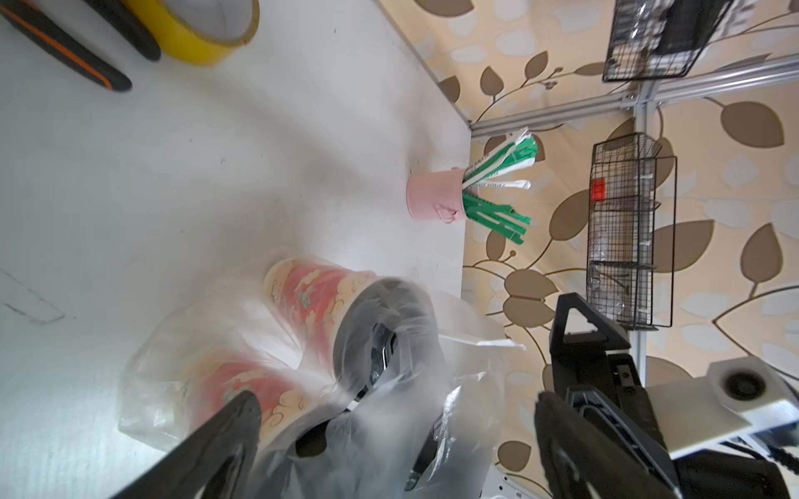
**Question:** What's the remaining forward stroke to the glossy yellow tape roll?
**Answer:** 198 mm.

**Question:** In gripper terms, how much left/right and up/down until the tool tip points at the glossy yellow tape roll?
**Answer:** Left 167 mm and up 125 mm.

